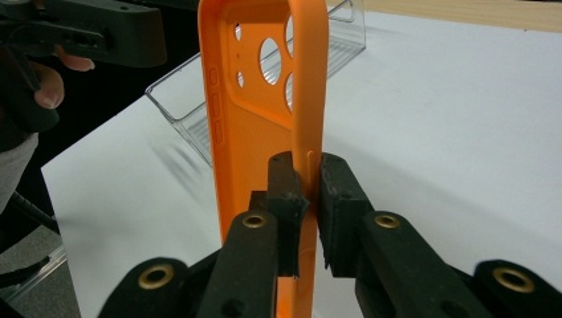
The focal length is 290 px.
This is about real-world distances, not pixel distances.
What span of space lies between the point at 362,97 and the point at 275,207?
272 millimetres

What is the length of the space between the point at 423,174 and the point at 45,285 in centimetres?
160.8

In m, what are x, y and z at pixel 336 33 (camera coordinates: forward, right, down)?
(0.399, 0.077, -0.173)

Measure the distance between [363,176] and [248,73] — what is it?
171 millimetres

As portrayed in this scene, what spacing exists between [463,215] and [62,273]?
62.00 inches

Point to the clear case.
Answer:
(195,130)

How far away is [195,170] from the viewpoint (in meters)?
0.319

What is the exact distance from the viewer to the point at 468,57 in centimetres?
30.2

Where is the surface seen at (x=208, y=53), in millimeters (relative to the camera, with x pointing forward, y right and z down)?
(116, -29, -42)

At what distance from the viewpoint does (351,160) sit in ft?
0.865

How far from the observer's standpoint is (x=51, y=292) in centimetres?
120.8

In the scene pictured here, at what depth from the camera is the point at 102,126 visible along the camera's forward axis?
445mm

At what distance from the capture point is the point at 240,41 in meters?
0.105

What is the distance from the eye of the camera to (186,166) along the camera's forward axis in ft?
1.075

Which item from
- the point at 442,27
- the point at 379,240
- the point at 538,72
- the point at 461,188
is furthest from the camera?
the point at 442,27

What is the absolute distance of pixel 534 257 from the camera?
0.576 ft

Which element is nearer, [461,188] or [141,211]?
[461,188]

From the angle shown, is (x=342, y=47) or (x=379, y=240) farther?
(x=342, y=47)
